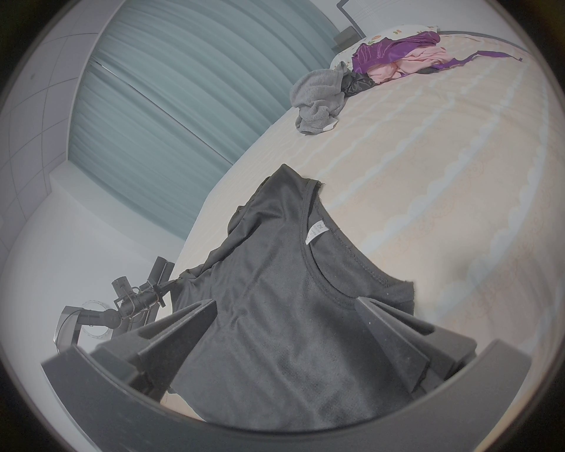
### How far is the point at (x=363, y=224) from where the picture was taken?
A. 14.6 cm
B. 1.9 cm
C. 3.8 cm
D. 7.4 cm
A. 14.6 cm

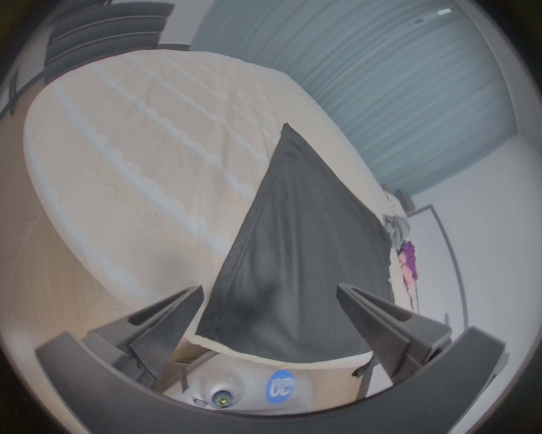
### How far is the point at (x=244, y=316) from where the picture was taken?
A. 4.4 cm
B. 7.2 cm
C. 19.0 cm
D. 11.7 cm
D. 11.7 cm

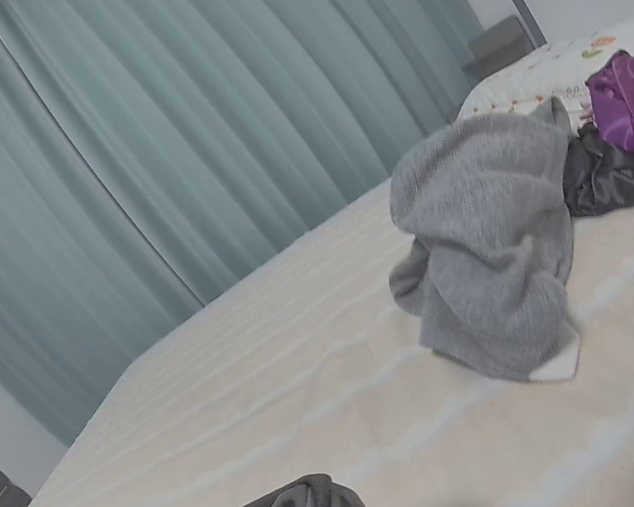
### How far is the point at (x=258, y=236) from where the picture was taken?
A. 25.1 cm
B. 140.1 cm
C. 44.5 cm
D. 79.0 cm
B. 140.1 cm

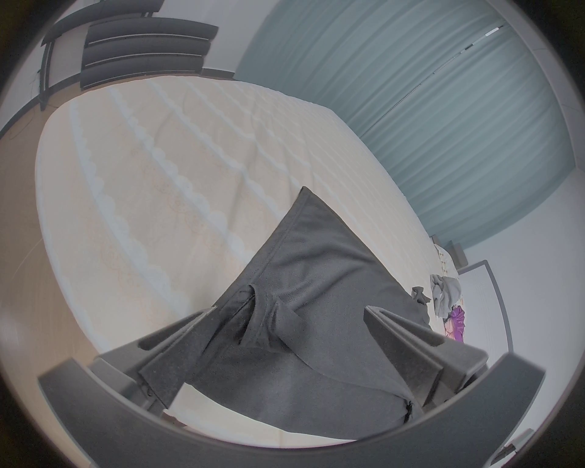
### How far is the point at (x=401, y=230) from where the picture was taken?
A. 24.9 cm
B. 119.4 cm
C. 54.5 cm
C. 54.5 cm

